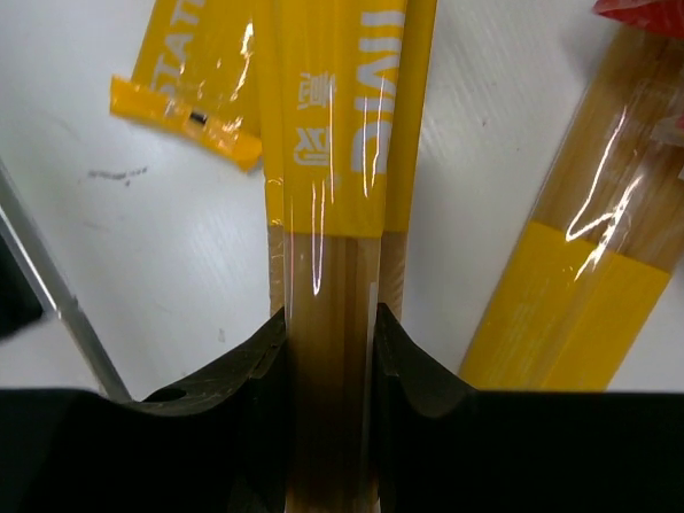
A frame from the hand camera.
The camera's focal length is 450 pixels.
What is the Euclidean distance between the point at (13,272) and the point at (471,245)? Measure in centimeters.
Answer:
30.2
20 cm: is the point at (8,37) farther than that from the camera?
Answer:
yes
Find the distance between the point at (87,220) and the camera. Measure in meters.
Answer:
0.299
